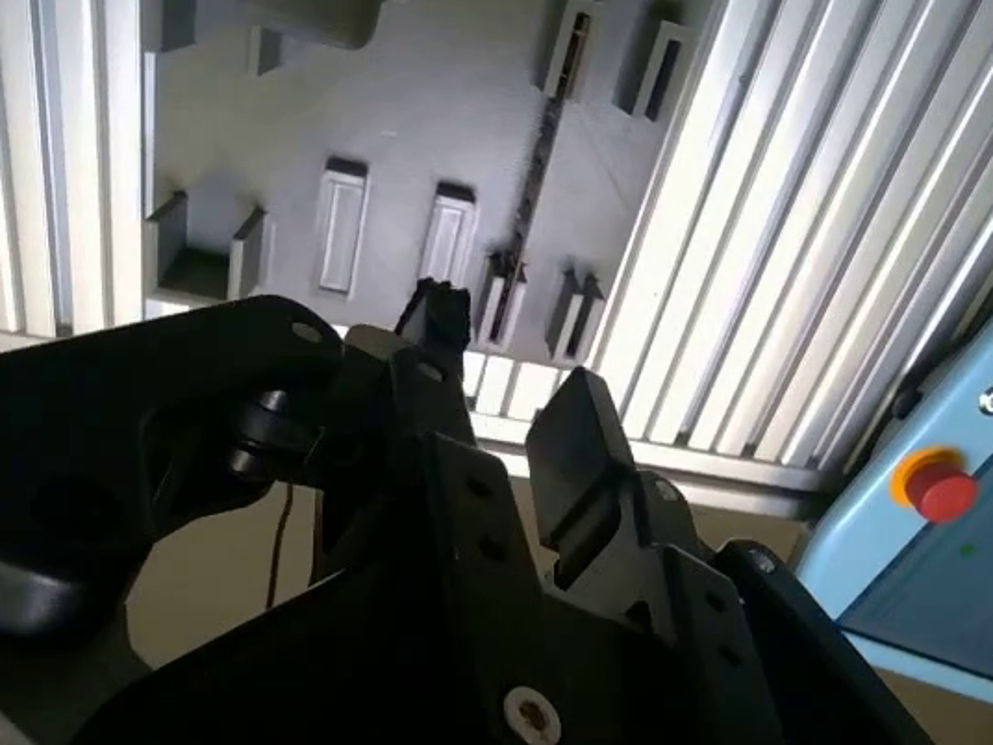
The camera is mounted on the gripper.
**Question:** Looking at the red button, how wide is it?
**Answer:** 2.9 centimeters

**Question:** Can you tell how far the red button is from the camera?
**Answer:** 34.9 centimeters

